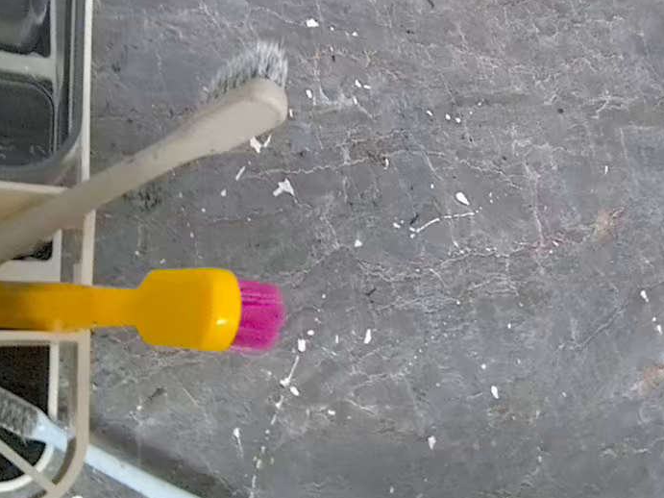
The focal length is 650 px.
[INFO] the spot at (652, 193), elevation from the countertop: 0 millimeters
